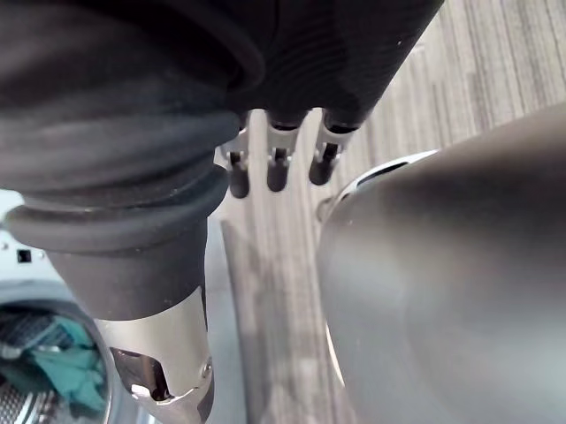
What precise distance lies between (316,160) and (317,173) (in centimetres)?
1.5

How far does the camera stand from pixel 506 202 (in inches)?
4.76

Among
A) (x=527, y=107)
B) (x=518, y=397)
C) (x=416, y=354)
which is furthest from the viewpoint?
(x=527, y=107)

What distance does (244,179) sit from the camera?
167 mm

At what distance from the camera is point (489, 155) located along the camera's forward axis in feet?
0.351

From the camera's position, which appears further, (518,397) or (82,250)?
(518,397)

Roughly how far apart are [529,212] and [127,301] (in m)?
0.152

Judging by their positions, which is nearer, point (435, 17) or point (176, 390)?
point (176, 390)

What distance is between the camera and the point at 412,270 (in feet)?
0.345

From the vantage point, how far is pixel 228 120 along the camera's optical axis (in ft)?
0.204

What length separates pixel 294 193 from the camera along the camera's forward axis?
2.093 feet

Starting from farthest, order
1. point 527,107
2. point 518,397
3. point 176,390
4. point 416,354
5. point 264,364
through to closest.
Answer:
point 264,364 → point 527,107 → point 416,354 → point 518,397 → point 176,390

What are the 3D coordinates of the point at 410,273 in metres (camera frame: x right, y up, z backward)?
(0.054, -0.020, -0.106)

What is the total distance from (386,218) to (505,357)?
7.4 cm

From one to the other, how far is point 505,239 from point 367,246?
0.185 ft

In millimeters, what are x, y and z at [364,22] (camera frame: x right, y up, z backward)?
(20, 45, -60)

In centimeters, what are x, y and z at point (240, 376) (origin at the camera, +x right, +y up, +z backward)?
(-7.6, -33.0, -57.4)

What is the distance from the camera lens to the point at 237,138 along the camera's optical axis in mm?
135

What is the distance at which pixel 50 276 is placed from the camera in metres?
0.332

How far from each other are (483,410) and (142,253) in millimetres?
162

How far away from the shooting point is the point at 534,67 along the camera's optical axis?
0.456m

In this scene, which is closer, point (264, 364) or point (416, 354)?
point (416, 354)

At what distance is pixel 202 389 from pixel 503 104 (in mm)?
635
